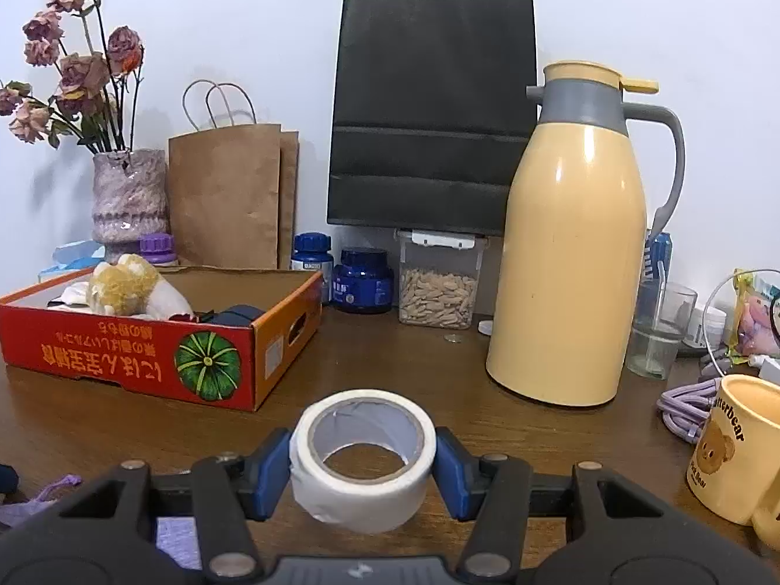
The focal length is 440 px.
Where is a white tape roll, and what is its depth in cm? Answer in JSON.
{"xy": [381, 418], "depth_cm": 15.1}
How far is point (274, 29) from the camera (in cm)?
55.9
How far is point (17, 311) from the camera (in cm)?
33.3
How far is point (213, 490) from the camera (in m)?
0.08
